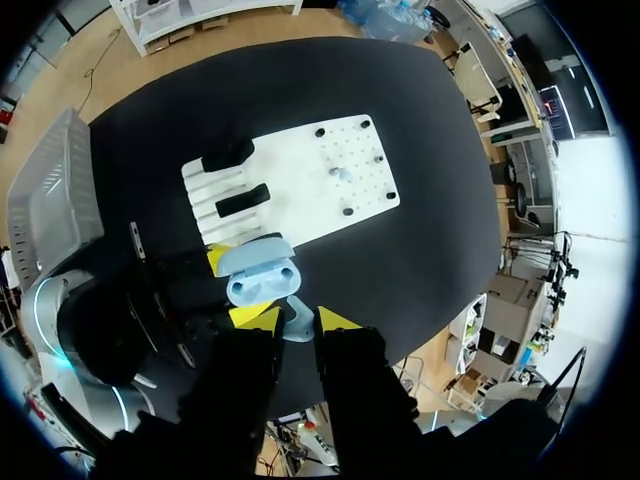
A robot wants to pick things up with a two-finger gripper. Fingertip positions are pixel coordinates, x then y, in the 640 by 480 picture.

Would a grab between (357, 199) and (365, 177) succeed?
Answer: No

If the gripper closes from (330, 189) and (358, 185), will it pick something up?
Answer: No

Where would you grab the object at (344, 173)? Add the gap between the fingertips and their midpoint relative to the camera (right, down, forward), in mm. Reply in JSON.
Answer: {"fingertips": [[337, 190], [345, 167]], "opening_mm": 36, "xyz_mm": [48, -76, 285]}

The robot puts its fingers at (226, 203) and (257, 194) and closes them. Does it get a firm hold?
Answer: No

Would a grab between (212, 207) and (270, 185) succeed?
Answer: Yes

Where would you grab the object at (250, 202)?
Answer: [[212, 206], [272, 191]]

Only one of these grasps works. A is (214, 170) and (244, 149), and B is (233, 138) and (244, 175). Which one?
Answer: B

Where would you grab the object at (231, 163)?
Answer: [[225, 144], [233, 176]]

